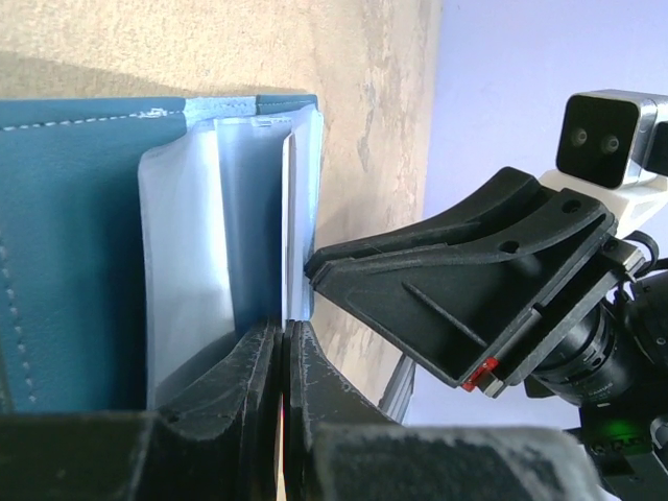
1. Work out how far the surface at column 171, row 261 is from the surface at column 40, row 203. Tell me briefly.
It's about 3.1 cm.
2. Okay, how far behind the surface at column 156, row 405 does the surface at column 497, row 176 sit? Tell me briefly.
Depth difference is 13.3 cm.
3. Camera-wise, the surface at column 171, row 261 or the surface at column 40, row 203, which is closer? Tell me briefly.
The surface at column 40, row 203 is closer.
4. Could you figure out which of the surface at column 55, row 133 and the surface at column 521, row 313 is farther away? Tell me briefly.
The surface at column 521, row 313 is the farther one.
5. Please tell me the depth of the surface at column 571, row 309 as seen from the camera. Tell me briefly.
Depth: 20.0 cm.
